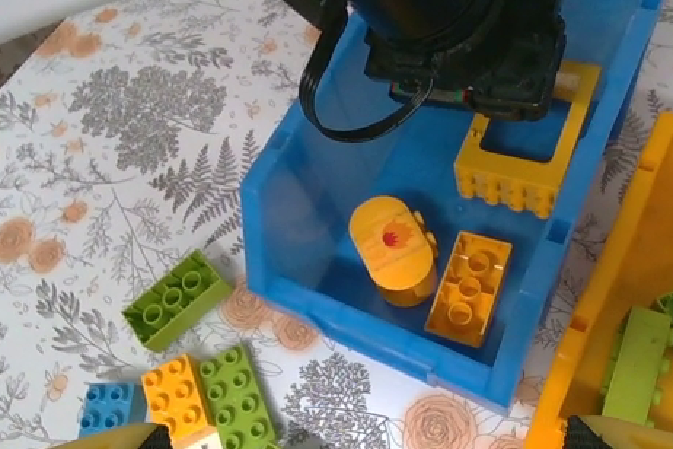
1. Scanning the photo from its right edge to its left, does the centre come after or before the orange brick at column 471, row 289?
after
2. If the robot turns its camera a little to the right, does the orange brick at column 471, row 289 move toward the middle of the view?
yes
